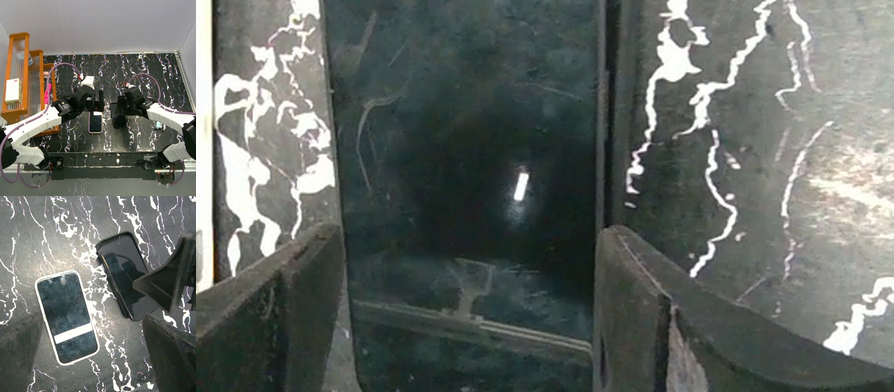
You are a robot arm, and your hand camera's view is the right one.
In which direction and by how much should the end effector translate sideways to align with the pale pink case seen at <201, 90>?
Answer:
It comes to 8.2cm left.
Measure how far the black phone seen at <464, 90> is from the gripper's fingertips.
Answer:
The black phone seen at <464, 90> is 3.9cm away.
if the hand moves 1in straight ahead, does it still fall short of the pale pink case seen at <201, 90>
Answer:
Yes
